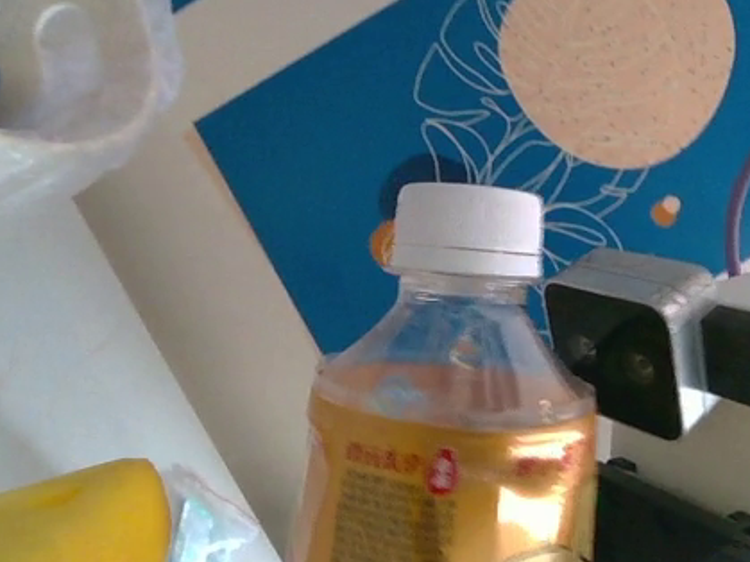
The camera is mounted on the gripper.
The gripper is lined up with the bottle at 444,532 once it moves 4 millimeters left and 24 millimeters down.
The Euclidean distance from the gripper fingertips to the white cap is 57 millimeters.
